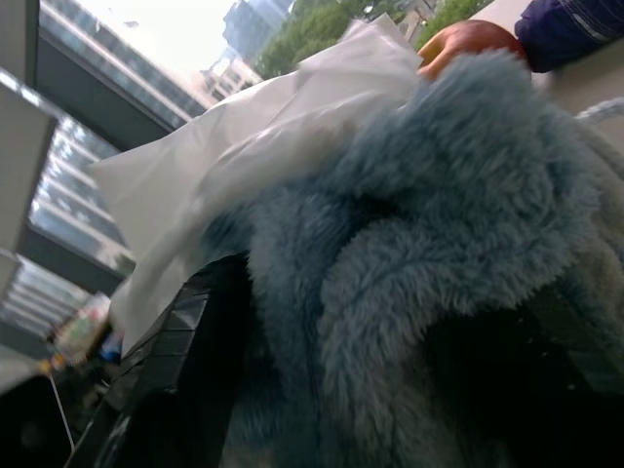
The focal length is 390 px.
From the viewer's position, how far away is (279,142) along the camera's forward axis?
0.280 feet

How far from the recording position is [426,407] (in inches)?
2.44

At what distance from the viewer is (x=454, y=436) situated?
64 mm

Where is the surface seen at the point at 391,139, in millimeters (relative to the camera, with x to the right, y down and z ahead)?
(13, -15, 61)

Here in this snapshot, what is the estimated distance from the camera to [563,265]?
0.058 meters

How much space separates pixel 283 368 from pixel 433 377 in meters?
0.027

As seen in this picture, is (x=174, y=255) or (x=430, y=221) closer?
(x=430, y=221)

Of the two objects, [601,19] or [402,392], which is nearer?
[402,392]

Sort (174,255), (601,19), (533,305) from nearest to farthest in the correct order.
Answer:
1. (533,305)
2. (174,255)
3. (601,19)

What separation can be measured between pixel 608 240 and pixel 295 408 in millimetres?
79

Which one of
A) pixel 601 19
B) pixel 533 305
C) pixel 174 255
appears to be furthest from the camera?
pixel 601 19

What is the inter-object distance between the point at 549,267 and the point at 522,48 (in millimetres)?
319

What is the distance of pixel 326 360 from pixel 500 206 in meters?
0.036

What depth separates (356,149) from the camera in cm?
6.7

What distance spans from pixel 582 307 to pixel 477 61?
0.151ft

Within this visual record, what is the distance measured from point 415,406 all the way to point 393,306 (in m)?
0.017

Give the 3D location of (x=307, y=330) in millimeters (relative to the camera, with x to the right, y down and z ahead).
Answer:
(0, 17, 67)

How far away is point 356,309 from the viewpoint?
61 millimetres

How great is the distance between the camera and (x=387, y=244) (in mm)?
62

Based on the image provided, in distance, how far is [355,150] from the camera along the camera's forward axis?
6.7cm

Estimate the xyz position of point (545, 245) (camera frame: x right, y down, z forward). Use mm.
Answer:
(35, 2, 57)

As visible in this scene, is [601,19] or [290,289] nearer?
[290,289]

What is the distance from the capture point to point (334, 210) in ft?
0.228
